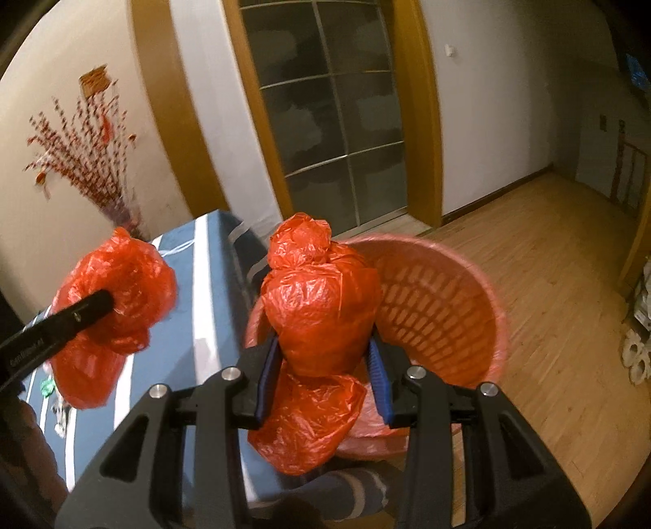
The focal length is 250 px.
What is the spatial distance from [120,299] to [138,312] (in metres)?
0.02

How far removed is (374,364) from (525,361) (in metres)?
1.12

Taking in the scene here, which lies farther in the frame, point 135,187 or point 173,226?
point 173,226

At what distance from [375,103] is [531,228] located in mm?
1454

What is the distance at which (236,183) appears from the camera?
36.82 inches

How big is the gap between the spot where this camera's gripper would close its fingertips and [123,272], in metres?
0.15

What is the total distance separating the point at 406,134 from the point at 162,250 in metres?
1.52

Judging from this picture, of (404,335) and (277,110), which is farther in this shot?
(277,110)

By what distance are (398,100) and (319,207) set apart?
889 millimetres

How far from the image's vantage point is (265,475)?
0.429ft

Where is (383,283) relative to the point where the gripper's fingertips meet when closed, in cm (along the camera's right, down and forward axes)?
(9.1, -0.8, 25.1)

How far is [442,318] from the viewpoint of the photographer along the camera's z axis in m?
0.33

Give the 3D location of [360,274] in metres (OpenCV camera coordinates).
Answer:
(0.015, 0.004, 0.106)

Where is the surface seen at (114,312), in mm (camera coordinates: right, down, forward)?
(-149, 33, 129)

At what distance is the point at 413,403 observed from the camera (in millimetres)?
67

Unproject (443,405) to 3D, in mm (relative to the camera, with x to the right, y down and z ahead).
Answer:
(35, 42, 60)

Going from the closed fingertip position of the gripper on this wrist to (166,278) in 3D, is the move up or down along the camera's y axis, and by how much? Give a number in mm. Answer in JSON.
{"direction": "up", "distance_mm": 26}

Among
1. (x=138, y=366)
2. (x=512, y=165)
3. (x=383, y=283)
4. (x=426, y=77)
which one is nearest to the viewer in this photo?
(x=138, y=366)

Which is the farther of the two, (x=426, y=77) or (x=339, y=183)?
(x=339, y=183)

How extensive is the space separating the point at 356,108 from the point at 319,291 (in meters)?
1.49

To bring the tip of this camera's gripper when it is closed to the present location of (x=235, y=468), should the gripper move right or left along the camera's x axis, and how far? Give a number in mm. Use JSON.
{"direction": "left", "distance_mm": 23}

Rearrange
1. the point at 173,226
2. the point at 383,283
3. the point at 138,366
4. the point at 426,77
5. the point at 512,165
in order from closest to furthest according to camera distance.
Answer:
the point at 138,366 → the point at 383,283 → the point at 173,226 → the point at 426,77 → the point at 512,165

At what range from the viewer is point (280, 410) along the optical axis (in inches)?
3.53

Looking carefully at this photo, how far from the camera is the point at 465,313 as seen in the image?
0.28 meters

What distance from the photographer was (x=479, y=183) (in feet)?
5.33

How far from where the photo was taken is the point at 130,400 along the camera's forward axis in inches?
7.29

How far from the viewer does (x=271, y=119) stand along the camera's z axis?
43.42 inches
